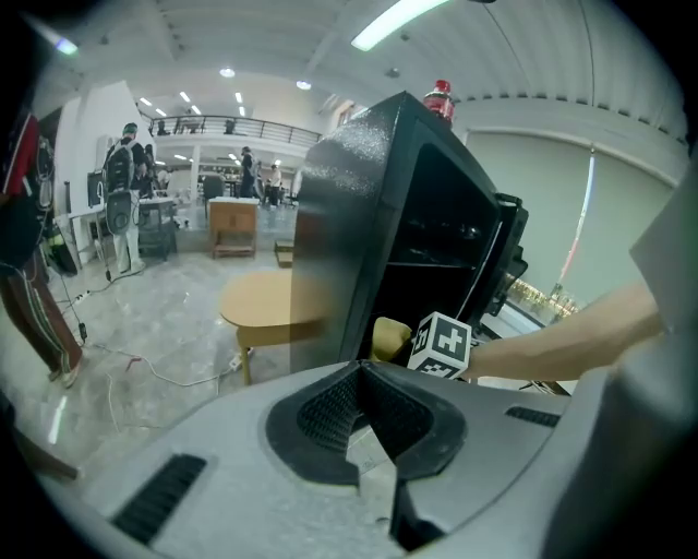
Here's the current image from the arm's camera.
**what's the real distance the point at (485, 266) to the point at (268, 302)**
0.78 m

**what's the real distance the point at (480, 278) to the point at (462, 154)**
0.32 m

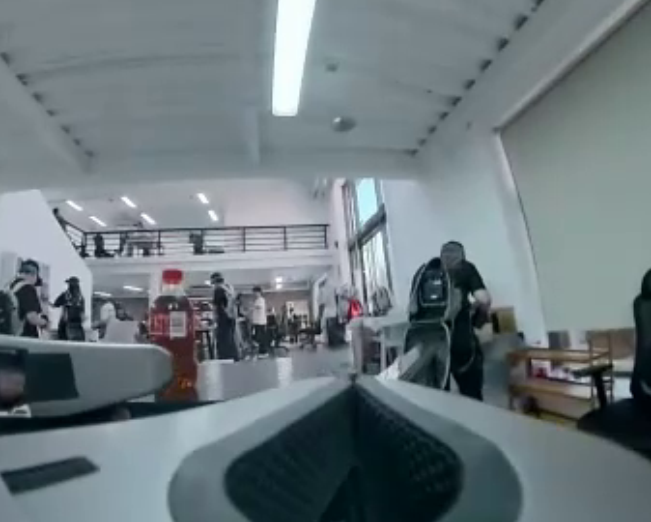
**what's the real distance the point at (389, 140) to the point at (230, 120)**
1.59 m

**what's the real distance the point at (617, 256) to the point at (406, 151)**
2.39 m

